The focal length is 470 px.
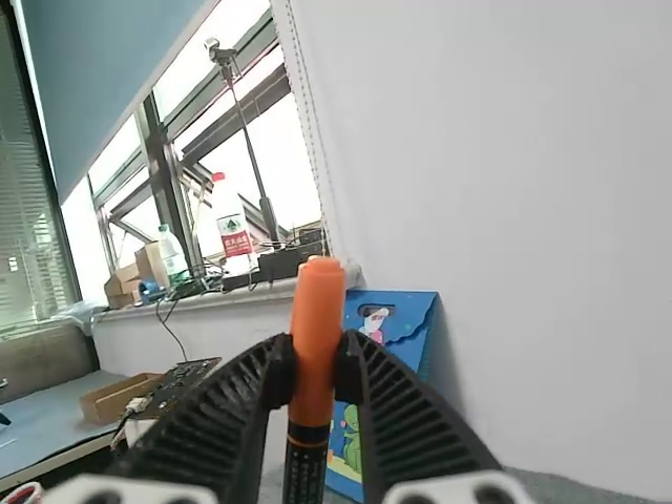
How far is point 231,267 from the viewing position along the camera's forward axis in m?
1.062

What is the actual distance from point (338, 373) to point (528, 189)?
0.433 meters

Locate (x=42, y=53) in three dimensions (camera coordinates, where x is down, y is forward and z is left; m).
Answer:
(-0.865, 2.047, 1.317)

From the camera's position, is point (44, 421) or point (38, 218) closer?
point (44, 421)

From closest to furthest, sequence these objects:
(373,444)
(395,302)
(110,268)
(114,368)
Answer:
(373,444) < (395,302) < (114,368) < (110,268)

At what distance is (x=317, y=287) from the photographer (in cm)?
12.2

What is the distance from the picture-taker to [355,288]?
0.733 metres

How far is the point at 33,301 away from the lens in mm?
2353

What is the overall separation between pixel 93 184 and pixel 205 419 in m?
2.571

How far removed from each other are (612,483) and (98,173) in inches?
94.07

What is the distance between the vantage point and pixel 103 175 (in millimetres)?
2250

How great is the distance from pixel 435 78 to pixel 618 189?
0.241 metres

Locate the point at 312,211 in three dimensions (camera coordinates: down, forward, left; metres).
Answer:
(-0.092, 1.065, 0.077)

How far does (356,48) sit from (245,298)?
53.9 centimetres

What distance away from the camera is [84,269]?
247.0 cm

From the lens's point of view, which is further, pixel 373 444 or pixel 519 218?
pixel 519 218

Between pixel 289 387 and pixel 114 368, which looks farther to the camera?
pixel 114 368

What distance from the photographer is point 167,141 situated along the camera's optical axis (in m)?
1.663

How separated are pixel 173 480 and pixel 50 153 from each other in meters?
2.658

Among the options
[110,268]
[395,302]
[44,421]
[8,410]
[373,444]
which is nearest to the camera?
[373,444]

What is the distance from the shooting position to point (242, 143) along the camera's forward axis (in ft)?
4.446

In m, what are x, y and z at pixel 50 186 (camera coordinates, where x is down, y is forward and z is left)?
(-0.345, 2.476, 1.540)

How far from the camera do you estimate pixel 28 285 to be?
7.724 ft
